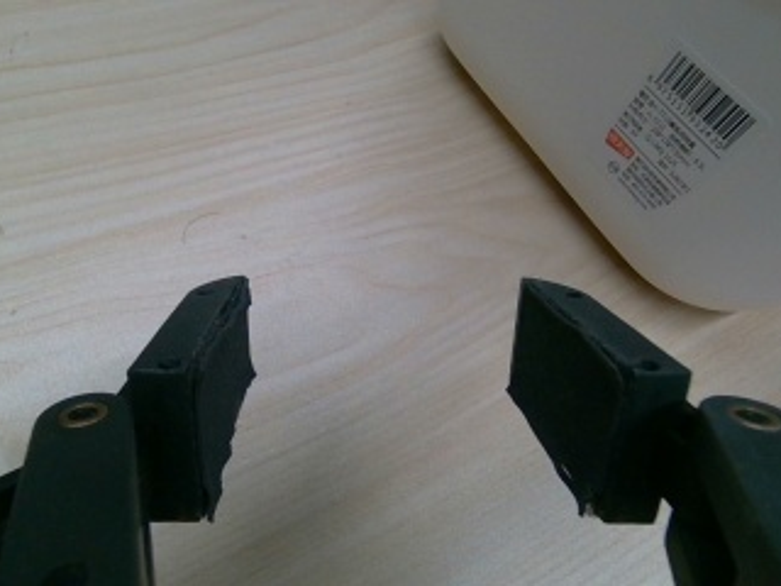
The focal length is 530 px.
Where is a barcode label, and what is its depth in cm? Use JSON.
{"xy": [682, 79], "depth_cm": 12.4}
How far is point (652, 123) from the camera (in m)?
0.135
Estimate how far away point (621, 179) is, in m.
0.150
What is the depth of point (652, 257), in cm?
15.2
